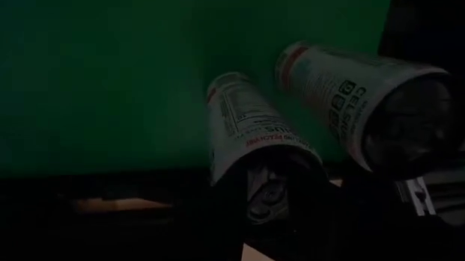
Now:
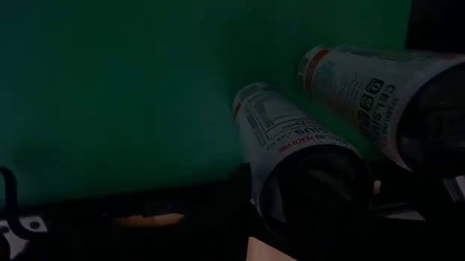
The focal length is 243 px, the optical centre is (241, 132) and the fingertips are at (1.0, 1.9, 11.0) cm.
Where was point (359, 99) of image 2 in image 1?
[331, 98]
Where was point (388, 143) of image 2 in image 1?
[353, 143]
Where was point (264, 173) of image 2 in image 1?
[227, 161]
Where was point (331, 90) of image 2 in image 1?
[305, 87]
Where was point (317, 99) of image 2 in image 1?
[292, 95]
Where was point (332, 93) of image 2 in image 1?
[307, 91]
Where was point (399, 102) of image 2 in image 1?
[368, 105]
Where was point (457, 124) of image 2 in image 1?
[415, 131]
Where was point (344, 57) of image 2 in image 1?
[321, 57]
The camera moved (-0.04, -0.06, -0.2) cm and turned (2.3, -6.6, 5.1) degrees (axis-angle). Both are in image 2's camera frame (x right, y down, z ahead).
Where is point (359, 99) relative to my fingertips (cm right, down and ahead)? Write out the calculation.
Same point in image 1: (331, 98)
Lens distortion: small
Corrected for the turn = (331, 98) rotated by (-2.3, 6.6, -5.1) degrees = (361, 97)
Disparity in x = 361 − 359 = 2 px, too small to triangulate
Estimated depth ≈ 13.0 cm
Right of the camera = (x − centre x) × depth ÷ focal length = (359 − 241) × 13.0 ÷ 243 = 6.3 cm
Down from the camera = (y − centre y) × depth ÷ focal length = (99 − 132) × 13.0 ÷ 243 = -1.8 cm
Offset = (right, down, depth) − fingertips = (6.3, -1.8, 13.0) − (1.0, 1.9, 11.0) = (5.3, -3.7, 2.0) cm
Between the fingers? no
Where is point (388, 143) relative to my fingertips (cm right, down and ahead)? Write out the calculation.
Same point in image 1: (353, 143)
Lens distortion: small
Corrected for the turn = (353, 143) rotated by (-2.3, 6.6, -5.1) degrees = (390, 142)
Disparity in x = 390 − 388 = 2 px, too small to triangulate
Estimated depth ≈ 11.0 cm
Right of the camera = (x − centre x) × depth ÷ focal length = (388 − 241) × 11.0 ÷ 243 = 6.7 cm
Down from the camera = (y − centre y) × depth ÷ focal length = (143 − 132) × 11.0 ÷ 243 = 0.5 cm
Offset = (right, down, depth) − fingertips = (6.7, 0.5, 11.0) − (1.0, 1.9, 11.0) = (5.7, -1.4, 0.0) cm
Between the fingers? no
